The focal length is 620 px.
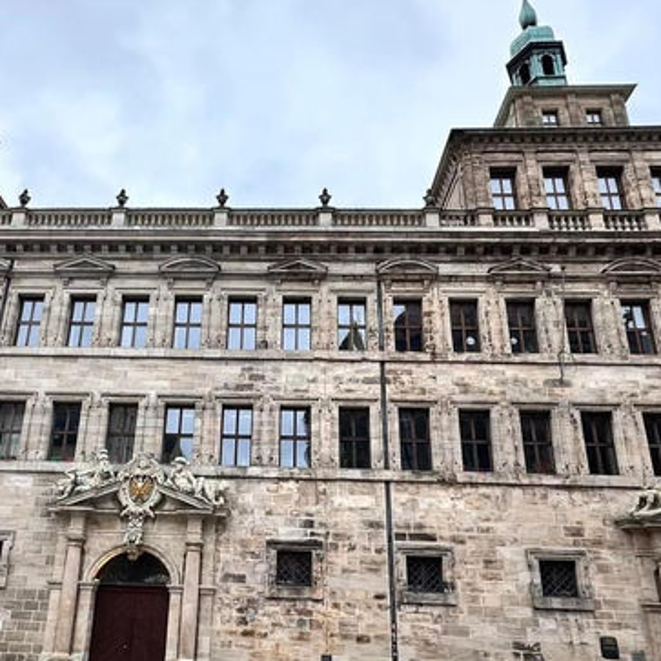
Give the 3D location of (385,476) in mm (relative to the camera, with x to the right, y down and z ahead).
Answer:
(1673, 4707, 19989)

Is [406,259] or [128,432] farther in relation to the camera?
[406,259]

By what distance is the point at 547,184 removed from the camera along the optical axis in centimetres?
2640

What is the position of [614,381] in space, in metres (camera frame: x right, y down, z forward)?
(9.24, 1.81, 22.06)

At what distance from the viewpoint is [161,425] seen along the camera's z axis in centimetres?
2010

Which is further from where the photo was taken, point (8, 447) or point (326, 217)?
point (326, 217)

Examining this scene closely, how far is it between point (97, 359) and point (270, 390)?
6207mm

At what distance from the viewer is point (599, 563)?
19.3 m

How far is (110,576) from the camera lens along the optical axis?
59.5 feet

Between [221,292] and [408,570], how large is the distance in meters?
11.4

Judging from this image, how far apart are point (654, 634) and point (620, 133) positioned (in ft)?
59.8

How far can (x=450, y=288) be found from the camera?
23.4m

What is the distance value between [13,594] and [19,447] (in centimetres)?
473

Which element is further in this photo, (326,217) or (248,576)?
(326,217)

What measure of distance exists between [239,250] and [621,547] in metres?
15.8

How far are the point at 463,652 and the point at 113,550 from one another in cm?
1084

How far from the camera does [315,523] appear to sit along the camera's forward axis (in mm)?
19171

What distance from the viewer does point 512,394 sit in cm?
2167

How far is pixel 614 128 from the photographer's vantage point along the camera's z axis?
26.6 m

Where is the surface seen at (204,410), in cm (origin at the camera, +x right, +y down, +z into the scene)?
(-426, 272, 2043)

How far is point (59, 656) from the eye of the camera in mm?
16532
